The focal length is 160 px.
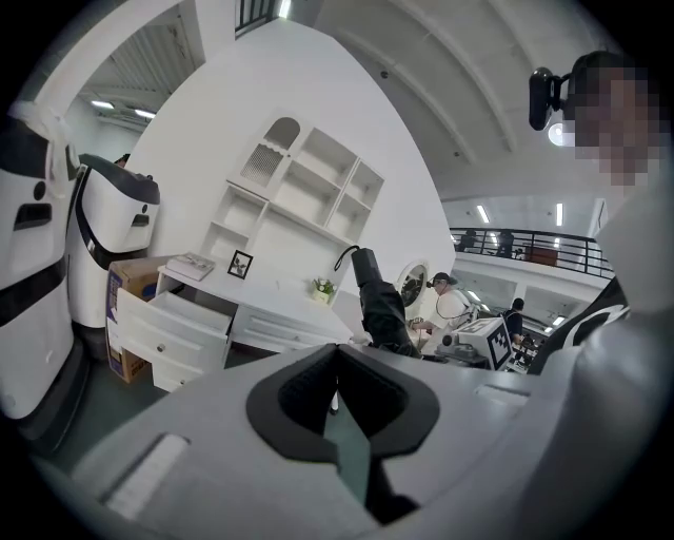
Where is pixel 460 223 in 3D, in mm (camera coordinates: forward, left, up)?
(4407, -4079, 1517)

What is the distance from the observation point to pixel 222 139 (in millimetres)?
904

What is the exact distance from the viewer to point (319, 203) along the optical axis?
4.332 feet

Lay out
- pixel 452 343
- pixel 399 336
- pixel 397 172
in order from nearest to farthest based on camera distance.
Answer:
1. pixel 399 336
2. pixel 452 343
3. pixel 397 172

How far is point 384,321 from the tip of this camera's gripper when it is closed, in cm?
8.7

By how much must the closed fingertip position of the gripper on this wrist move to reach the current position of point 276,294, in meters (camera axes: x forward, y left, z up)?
(0.869, 0.406, -0.116)

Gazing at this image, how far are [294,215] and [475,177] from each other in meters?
5.61

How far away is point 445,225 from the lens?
2114 millimetres

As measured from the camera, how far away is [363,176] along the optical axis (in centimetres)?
132.2

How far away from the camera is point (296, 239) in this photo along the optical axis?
130.0 centimetres

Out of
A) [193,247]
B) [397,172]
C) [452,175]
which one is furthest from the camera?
[452,175]

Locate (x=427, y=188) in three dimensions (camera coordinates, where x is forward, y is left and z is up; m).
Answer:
(1.822, -1.185, 1.072)

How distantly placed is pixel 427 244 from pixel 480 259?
3.34 meters

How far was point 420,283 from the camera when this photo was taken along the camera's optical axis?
206.3 centimetres

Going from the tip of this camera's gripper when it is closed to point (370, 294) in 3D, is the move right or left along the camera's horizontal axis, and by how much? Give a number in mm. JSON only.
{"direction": "right", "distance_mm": 33}

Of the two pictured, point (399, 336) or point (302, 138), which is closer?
point (399, 336)

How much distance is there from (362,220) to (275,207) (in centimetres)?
70.7

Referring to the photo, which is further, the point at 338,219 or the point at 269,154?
the point at 338,219

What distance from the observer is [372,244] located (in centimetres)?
160.4

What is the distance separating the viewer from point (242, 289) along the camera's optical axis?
2.539 ft

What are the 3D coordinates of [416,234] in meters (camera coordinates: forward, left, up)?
(1.856, -0.987, 0.428)

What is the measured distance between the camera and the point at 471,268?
12.816 feet

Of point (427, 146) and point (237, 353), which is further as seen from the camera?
point (427, 146)

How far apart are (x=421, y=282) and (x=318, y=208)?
5.529ft

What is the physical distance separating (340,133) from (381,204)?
818 millimetres

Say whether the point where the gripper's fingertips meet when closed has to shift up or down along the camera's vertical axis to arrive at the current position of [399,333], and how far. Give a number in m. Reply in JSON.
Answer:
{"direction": "down", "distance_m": 0.027}

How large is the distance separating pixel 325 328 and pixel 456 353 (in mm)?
714
